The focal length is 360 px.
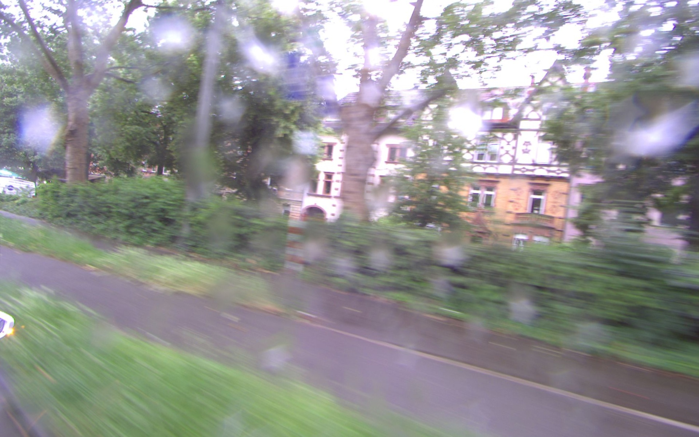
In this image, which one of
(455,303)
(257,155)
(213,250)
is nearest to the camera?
(455,303)

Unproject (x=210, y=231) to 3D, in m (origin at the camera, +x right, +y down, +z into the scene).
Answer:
(-3.62, 0.07, 9.26)

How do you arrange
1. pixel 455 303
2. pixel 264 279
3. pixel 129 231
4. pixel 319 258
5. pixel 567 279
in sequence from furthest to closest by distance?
pixel 129 231 > pixel 319 258 > pixel 264 279 > pixel 455 303 > pixel 567 279

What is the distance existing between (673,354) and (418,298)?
3.40m

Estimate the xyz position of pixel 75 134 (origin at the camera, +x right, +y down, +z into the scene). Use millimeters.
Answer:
(-10637, -3484, 13876)

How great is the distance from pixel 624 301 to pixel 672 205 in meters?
16.8

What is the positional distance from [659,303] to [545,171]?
25.6 metres

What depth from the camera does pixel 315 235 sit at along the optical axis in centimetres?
807

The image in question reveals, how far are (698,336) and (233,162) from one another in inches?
1051

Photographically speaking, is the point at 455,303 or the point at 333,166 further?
the point at 333,166

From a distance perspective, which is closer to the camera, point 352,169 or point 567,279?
point 567,279

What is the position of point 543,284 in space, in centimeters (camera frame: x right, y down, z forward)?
(292, 82, 546)

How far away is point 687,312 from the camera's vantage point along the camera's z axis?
4539 millimetres

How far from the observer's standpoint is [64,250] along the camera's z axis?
741 centimetres

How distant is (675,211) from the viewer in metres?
16.7

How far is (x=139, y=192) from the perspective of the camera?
1076 cm

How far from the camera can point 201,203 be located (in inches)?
395

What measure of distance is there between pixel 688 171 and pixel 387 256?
58.8 ft

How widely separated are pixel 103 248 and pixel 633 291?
11182mm

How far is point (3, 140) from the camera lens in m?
33.6

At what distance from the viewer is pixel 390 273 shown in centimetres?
677

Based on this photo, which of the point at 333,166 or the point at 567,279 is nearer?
the point at 567,279

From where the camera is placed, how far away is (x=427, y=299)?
20.4ft
